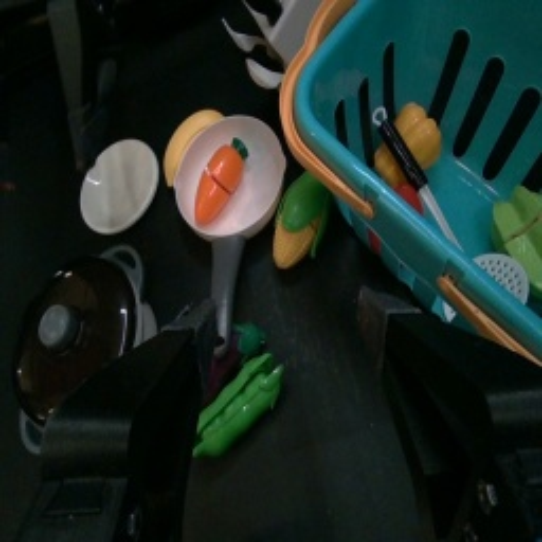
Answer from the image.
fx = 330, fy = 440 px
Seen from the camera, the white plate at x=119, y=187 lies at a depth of 41 cm.
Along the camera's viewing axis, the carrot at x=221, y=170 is 35 cm out.
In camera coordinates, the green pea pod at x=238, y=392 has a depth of 28 cm.
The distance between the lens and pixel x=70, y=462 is 7 cm.
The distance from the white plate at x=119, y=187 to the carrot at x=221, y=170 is 14 cm.
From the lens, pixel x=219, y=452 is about 27 cm away.
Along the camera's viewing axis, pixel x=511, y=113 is 28 cm out.
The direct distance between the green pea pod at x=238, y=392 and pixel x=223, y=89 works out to 31 cm.
